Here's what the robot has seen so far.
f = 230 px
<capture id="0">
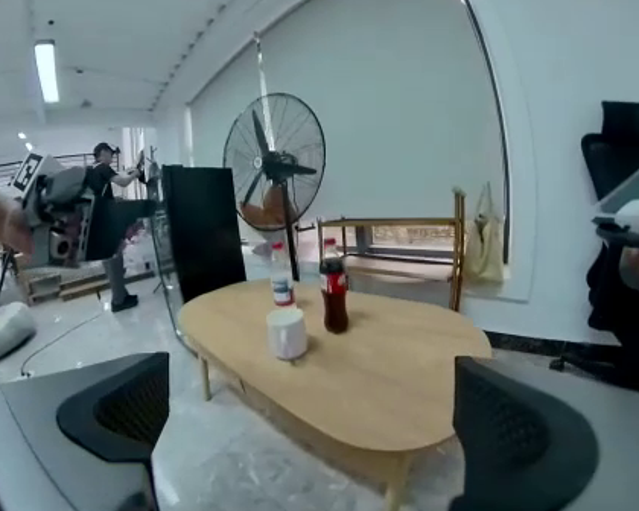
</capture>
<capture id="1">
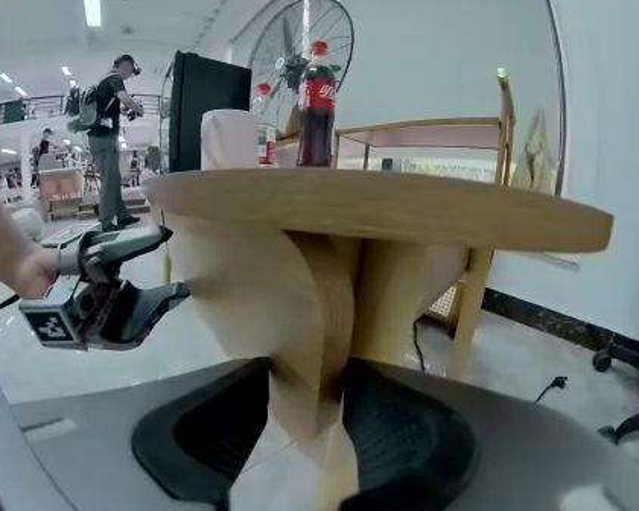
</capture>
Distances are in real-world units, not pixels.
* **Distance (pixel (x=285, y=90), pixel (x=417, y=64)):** 0.739 m
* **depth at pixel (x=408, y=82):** 1.049 m
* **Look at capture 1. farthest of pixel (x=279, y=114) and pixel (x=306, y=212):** pixel (x=279, y=114)
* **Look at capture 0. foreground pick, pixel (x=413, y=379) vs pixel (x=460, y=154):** pixel (x=413, y=379)
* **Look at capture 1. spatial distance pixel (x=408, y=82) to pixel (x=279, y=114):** 0.752 m
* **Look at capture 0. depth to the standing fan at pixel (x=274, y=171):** 1.191 m
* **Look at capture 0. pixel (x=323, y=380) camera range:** 0.409 m
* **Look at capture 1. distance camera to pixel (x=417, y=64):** 0.981 m
